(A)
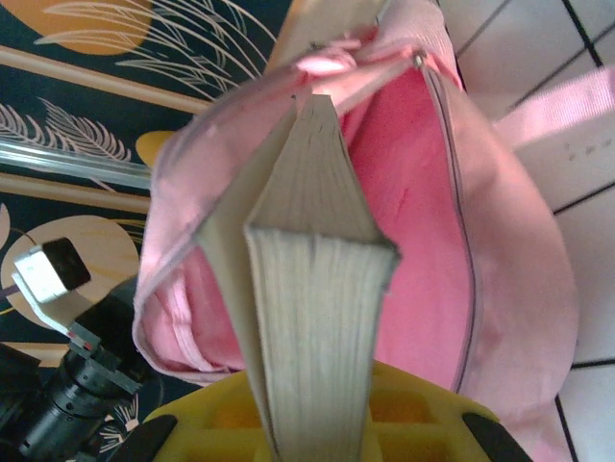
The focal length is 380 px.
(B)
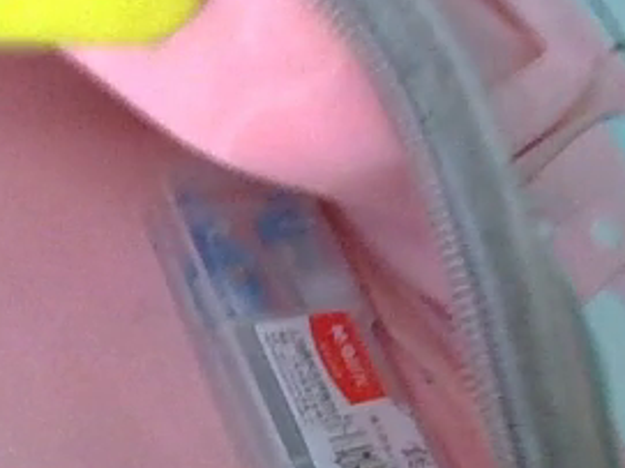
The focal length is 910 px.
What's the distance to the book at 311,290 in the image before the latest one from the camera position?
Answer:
0.046 m
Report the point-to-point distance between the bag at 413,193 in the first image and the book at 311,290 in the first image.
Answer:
0.308 m
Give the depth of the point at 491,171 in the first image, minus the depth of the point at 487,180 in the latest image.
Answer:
0.132 m
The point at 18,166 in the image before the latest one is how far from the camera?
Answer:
0.822 m
